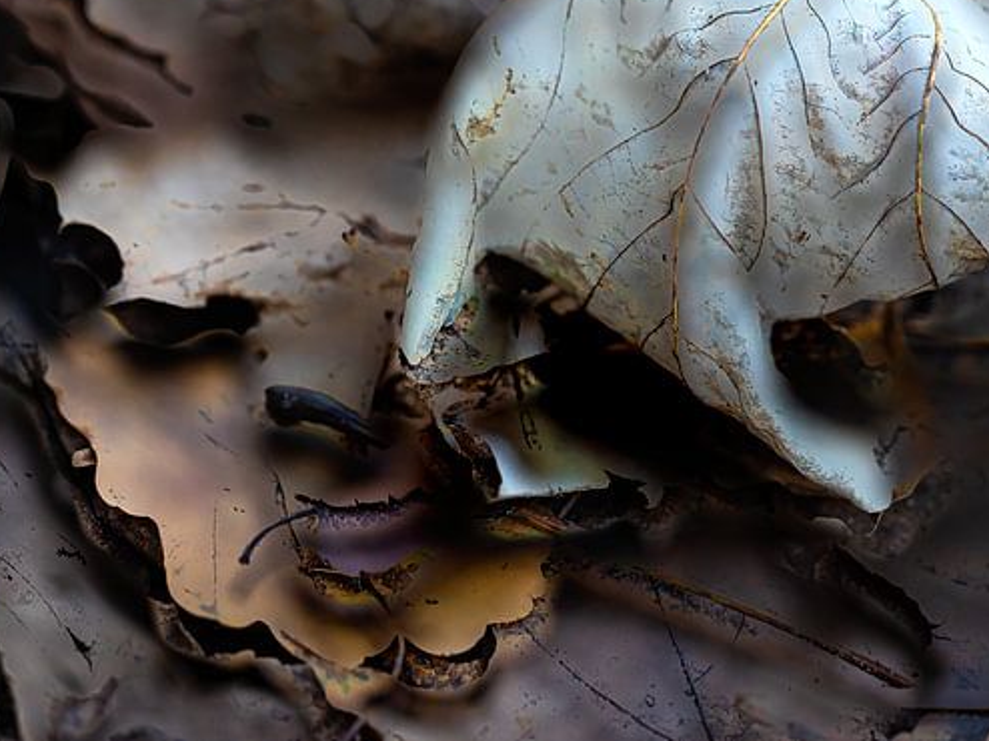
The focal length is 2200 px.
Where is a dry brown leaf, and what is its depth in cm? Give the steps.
Pixel: (305, 337)
Edges: (193, 133), (361, 697)
Span in pixels = √((361 - 193)² + (697 - 133)²) = 588 px
Real span ≈ 5.4 cm
Depth = focal length · real span / span in pixels = 2200 · 5.4 / 588 = 20.2 cm
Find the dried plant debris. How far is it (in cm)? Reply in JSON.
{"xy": [819, 119], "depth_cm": 17.8}
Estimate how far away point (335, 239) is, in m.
0.206
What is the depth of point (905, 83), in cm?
17.7
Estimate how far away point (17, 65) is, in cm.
21.3
